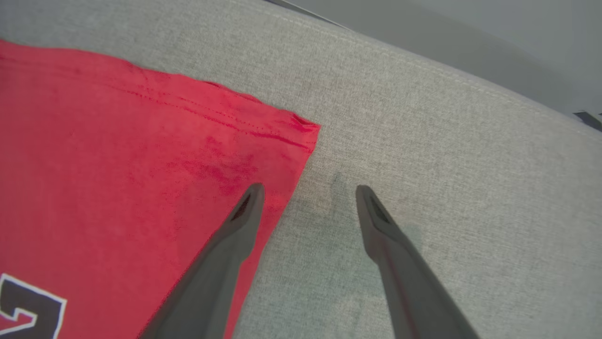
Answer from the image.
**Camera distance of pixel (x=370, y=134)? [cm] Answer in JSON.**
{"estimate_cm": 15}

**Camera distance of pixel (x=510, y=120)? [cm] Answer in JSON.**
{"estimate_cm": 15}

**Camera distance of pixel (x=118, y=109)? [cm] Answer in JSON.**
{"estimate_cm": 13}

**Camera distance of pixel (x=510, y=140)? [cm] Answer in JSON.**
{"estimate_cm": 15}

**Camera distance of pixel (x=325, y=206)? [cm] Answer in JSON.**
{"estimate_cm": 14}

